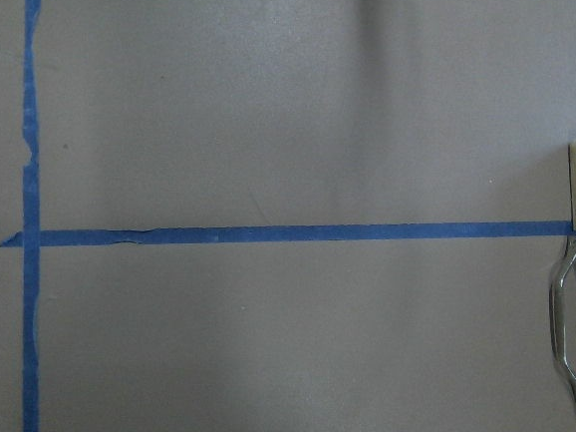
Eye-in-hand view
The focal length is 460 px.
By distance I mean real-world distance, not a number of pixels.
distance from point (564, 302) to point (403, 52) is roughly 20.2 cm
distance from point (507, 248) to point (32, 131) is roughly 31.8 cm
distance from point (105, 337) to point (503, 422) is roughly 26.7 cm
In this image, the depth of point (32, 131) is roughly 29.3 cm.
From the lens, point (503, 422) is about 30.4 cm away.
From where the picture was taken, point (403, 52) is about 31.0 cm away.
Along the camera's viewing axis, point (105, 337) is 29.0 cm out.
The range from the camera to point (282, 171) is 30.2 cm.
